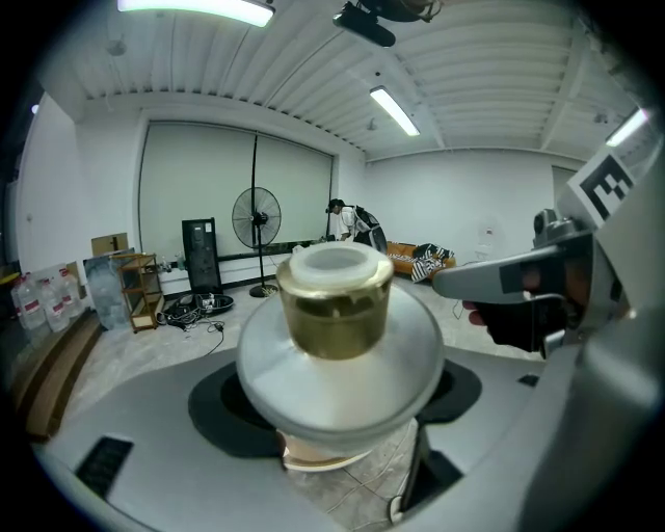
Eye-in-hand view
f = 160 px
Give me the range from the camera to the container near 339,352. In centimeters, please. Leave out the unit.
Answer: 6.9
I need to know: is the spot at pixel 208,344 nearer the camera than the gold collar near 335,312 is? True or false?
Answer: false
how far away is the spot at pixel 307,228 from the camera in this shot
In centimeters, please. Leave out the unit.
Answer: 308.7
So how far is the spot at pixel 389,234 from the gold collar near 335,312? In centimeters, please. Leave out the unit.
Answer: 376.5
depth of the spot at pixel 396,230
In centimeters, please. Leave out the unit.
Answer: 339.2
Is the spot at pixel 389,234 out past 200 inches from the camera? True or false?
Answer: false
